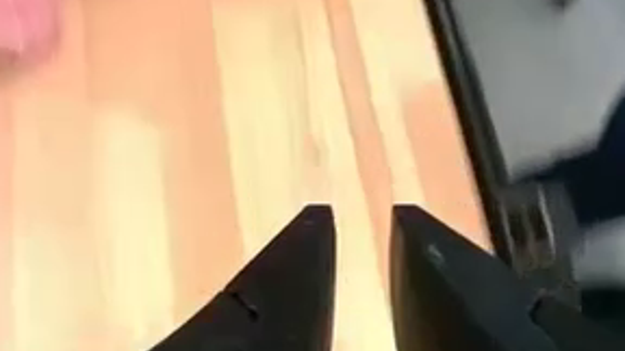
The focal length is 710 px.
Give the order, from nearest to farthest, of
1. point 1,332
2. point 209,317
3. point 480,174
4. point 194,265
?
point 209,317, point 1,332, point 194,265, point 480,174

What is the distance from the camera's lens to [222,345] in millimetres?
64

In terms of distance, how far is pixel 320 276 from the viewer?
81 mm

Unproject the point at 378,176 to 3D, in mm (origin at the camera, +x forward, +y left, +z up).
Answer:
(521, -48, 0)

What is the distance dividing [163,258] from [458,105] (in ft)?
0.880

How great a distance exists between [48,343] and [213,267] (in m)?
0.108

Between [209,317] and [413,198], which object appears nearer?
[209,317]

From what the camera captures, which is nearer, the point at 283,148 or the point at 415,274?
the point at 415,274

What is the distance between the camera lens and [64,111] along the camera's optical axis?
0.468 meters

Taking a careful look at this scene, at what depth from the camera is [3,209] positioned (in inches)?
17.02

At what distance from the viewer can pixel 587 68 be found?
1.782 m

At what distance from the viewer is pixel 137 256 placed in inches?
17.59

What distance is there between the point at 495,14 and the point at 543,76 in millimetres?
199

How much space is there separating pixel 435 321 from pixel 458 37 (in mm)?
539

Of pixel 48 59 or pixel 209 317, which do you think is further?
pixel 48 59

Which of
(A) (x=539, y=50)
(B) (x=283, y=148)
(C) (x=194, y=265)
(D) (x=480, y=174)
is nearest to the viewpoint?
(C) (x=194, y=265)

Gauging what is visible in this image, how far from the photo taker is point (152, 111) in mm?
487

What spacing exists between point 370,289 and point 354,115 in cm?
13.2

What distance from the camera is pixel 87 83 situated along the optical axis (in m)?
0.480

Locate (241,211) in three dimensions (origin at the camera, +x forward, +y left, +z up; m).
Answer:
(0.479, 0.048, -0.023)

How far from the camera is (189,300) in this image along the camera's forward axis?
17.60 inches

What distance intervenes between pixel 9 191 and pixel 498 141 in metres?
0.362

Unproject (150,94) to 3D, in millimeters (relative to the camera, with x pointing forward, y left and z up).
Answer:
(491, 115, 58)
